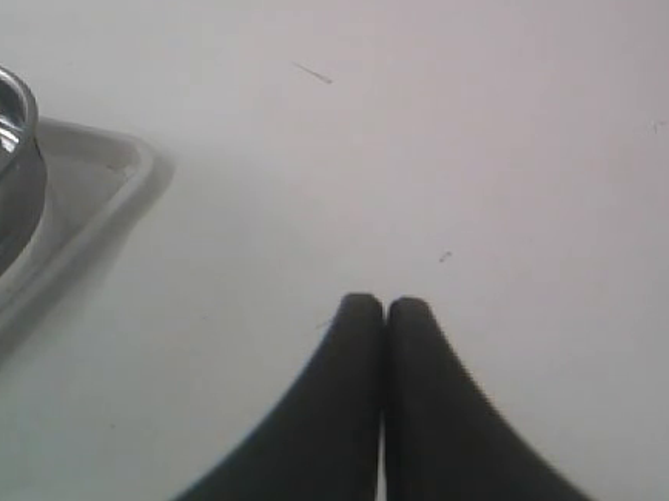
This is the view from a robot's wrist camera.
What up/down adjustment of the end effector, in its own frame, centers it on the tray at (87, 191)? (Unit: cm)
down: 8.5 centimeters
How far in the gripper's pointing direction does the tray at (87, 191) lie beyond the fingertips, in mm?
about 261 millimeters
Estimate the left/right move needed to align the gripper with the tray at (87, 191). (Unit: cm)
left: 15.0 centimeters
